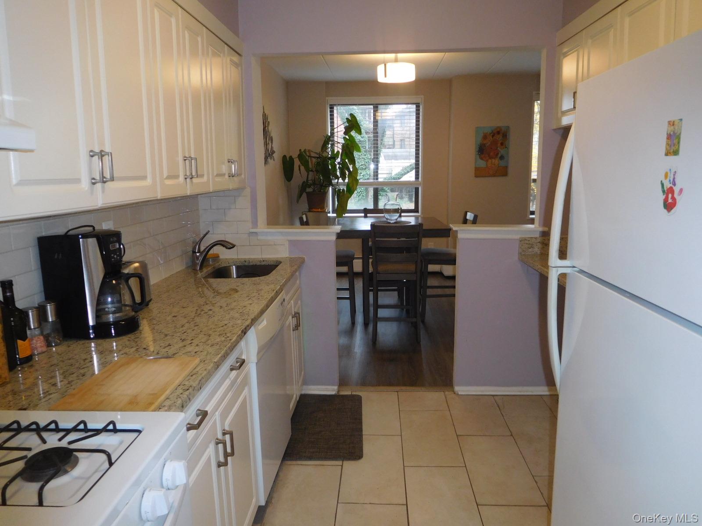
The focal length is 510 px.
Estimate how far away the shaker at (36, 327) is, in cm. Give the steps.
Endpoints: (30, 307), (40, 353)
Real size ≈ 14.6 cm
Size in the image = √((40 - 30)² + (353 - 307)²) = 47 px
Distance from the camera = focal length · real size / size in the image = 510 · 14.6 / 47 = 158.4 cm
